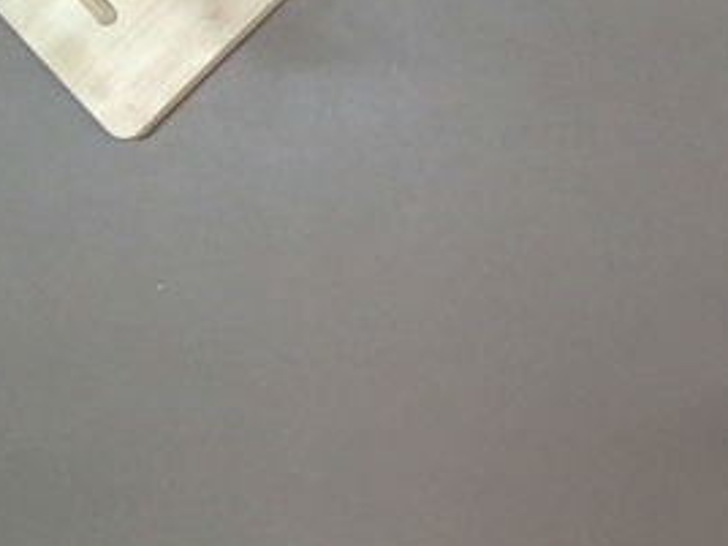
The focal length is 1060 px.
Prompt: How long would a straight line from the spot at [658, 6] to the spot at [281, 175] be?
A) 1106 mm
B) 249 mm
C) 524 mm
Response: B

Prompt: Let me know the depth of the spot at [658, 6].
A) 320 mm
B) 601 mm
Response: B

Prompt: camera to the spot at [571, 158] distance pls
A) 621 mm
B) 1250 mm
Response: A

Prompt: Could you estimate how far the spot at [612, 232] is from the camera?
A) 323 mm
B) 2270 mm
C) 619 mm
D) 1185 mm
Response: C

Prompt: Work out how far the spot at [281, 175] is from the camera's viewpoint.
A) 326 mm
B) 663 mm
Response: B

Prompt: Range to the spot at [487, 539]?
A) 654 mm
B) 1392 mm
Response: A

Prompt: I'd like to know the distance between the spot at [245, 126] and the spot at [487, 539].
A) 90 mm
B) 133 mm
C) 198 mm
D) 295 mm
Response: D

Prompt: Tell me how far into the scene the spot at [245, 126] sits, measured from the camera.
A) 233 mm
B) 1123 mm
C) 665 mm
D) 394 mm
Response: C

